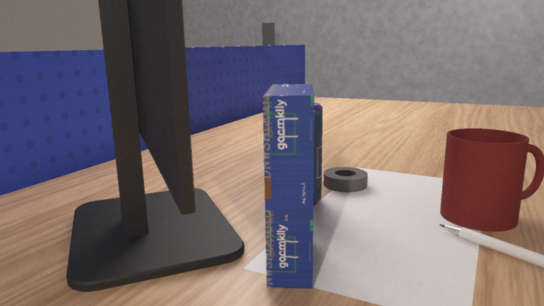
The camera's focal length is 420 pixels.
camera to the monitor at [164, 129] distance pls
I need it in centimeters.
26 centimeters.
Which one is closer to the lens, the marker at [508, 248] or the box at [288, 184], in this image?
The box.
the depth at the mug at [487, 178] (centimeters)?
47 centimeters.
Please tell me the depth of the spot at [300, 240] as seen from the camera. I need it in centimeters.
36 centimeters.
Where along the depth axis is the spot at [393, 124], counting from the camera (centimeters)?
111 centimeters.
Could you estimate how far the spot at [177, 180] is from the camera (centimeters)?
23 centimeters.
